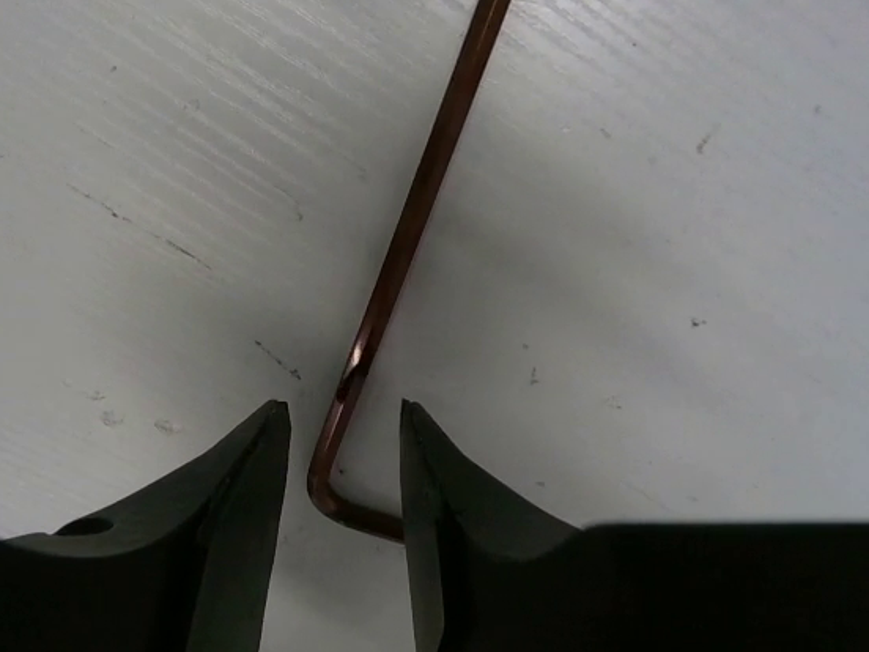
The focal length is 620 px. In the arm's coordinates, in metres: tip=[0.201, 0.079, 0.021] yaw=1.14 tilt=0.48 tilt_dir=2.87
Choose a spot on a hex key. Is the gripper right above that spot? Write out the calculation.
Hex key: pixel (334, 506)
Spot straight below the gripper: (348, 392)
Gap right in the image ≈ -0.004 m
Gap up in the image ≈ -0.037 m
Image right, in the arm's axes = (cos(yaw), sin(yaw)) = (cos(1.14), sin(1.14)) = (0.418, 0.909)
Image up, in the arm's axes = (-sin(yaw), cos(yaw)) = (-0.909, 0.418)
Move = gap right · image right + gap up · image up = -0.004 · (0.418, 0.909) + (-0.037) · (-0.909, 0.418) = (0.032, -0.019) m
Goal = tip + move = (0.201, 0.079) + (0.032, -0.019) = (0.233, 0.060) m
Length of the move = √(0.032² + (-0.019)²) = 0.037 m
Lined up (within 0.02 m)? 0.037 ≥ 0.02, so no
